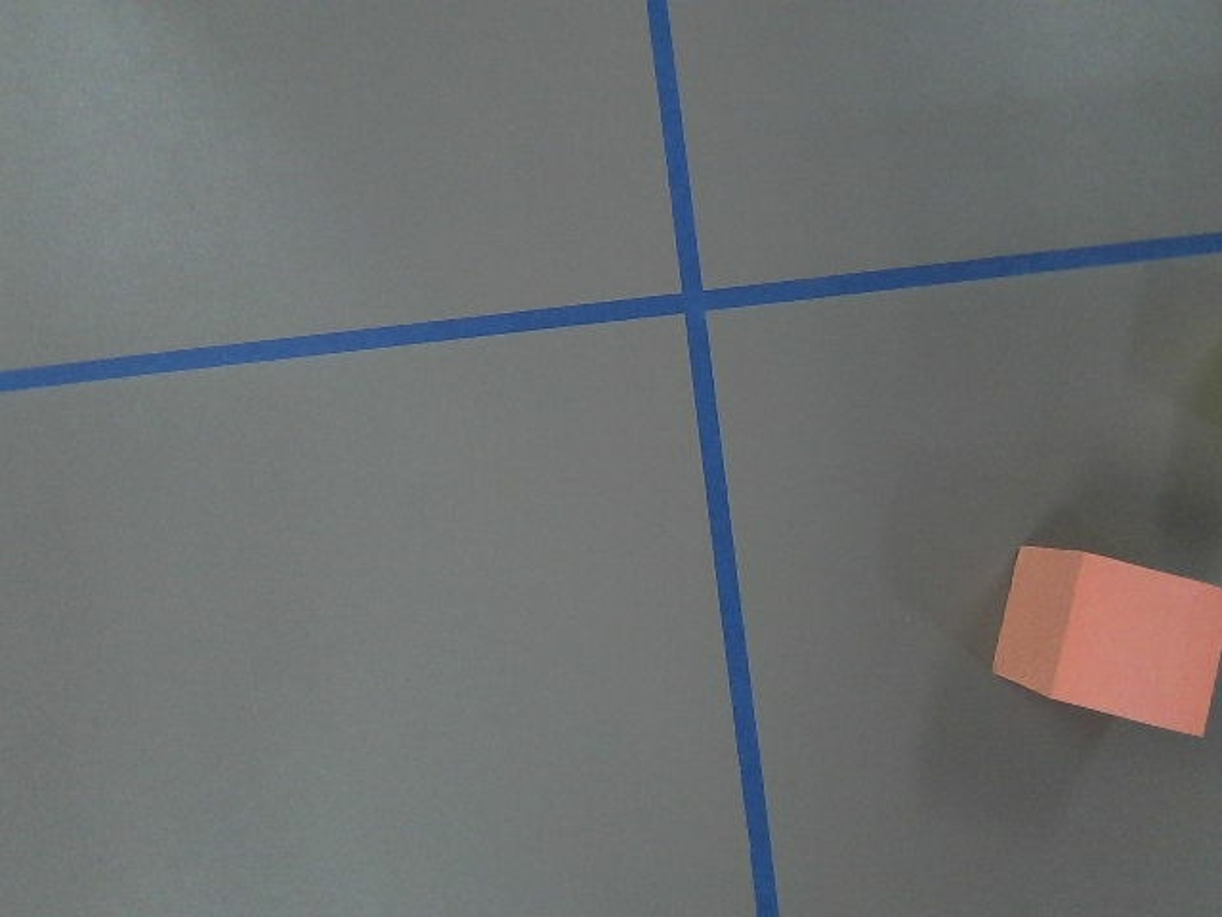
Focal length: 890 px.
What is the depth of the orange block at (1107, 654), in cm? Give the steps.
Physical size ≈ 5.8 cm
Edges: (1094, 709), (1130, 565)
Size in the image = √((1130 - 1094)² + (709 - 565)²) = 148 px
Depth = focal length × physical size / size in the image = 890 × 5.8 / 148 = 34.9 cm
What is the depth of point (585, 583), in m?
0.42
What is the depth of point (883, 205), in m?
0.43
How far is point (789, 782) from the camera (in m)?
0.41
